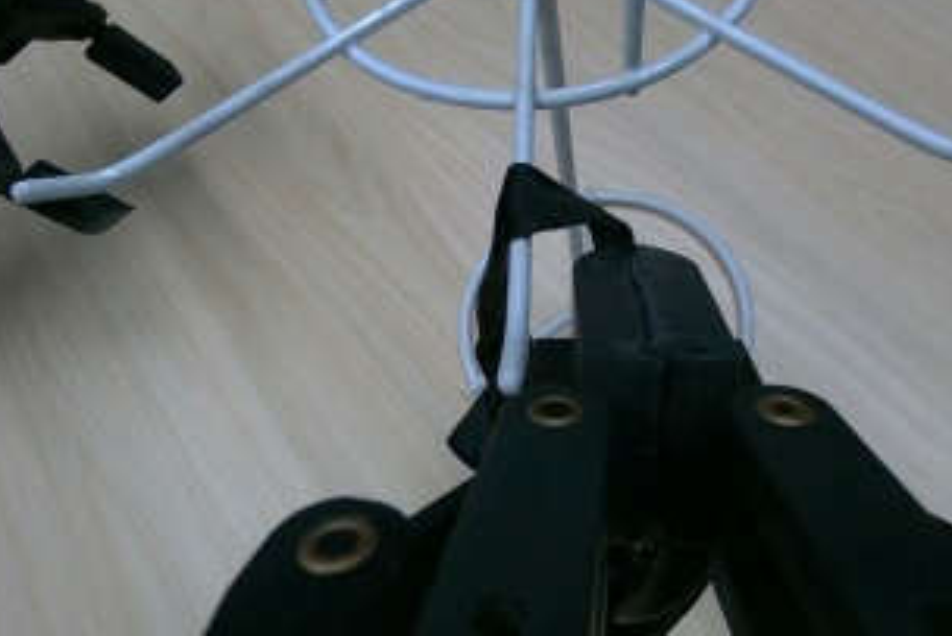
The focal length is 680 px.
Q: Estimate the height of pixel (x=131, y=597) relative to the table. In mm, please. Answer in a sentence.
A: Relative to the table, the height of pixel (x=131, y=597) is 0 millimeters.
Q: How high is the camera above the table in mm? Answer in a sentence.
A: The lens's height over the table is 301 millimeters.
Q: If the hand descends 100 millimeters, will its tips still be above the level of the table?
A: yes
